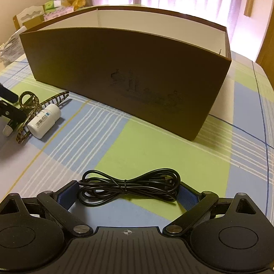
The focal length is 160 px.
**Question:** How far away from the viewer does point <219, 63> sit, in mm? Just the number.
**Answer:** 109

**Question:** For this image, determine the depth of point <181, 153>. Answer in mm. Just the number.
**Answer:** 183

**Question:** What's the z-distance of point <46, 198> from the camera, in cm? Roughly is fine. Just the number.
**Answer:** 7

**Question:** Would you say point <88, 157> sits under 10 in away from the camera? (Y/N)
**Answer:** Y.

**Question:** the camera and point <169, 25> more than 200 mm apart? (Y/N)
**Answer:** Y.

